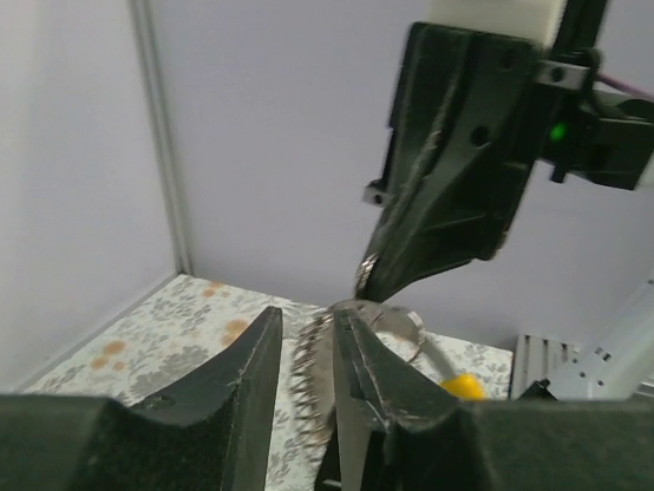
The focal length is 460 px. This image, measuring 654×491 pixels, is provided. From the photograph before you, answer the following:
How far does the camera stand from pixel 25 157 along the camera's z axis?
0.685 meters

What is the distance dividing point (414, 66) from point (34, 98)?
0.695 m

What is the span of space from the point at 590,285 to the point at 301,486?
1.813 feet

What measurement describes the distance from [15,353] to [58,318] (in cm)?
8.8

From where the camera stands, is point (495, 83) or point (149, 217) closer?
point (495, 83)

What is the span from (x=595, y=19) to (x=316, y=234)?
2.202ft

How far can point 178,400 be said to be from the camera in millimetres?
72

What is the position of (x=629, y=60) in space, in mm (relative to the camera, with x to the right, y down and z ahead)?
(395, -241, 611)

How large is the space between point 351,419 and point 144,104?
0.932m

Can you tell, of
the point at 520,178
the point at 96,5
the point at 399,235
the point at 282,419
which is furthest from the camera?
the point at 96,5

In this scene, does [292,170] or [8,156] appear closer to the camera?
[8,156]

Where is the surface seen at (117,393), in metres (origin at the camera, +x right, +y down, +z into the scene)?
(-0.328, 0.232, 0.698)

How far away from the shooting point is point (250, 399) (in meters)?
0.080

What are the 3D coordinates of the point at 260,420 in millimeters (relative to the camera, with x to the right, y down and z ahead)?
(-14, 36, 92)

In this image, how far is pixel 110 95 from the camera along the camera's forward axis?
81.3 centimetres

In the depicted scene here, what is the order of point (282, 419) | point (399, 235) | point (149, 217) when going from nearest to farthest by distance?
point (399, 235) → point (282, 419) → point (149, 217)

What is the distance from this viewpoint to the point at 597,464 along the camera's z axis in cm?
3.1

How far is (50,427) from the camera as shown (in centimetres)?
3.1

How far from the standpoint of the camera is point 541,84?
8.00 inches

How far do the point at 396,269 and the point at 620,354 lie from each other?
1.304ft

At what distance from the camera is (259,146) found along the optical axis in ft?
2.870

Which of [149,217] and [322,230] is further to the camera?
[149,217]

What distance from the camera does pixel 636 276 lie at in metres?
0.718
